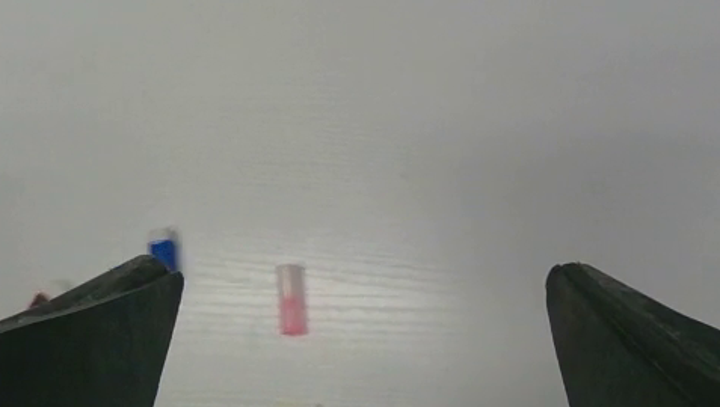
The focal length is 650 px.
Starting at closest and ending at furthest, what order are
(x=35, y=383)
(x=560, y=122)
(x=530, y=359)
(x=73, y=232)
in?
(x=35, y=383) → (x=530, y=359) → (x=560, y=122) → (x=73, y=232)

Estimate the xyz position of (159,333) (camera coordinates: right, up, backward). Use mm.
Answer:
(-42, -28, -139)

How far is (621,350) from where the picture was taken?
0.105m

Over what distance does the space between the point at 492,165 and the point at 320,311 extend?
0.424 ft

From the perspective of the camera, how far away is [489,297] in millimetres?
359

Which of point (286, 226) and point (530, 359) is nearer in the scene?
point (530, 359)

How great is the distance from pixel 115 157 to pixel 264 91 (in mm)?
103

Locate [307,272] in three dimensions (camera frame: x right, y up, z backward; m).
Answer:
(-0.030, -0.039, -0.376)

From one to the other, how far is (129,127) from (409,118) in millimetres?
177

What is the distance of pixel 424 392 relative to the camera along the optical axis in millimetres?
353

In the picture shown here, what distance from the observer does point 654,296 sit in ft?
1.142

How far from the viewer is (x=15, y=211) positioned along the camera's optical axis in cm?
40.9

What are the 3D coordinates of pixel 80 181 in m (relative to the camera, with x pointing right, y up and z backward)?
(-0.174, 0.014, -0.408)

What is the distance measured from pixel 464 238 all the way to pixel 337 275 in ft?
0.246

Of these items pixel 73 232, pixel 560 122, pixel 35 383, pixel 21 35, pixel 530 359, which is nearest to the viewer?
pixel 35 383

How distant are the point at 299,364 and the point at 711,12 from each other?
31.7 cm

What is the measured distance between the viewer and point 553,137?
0.375m

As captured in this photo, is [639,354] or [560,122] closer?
[639,354]

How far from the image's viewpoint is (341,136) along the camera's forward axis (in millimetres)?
392

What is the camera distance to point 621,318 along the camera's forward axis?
10.7 cm

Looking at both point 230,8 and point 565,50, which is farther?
point 230,8

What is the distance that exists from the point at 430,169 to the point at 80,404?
0.296 meters

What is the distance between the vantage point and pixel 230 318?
0.376m
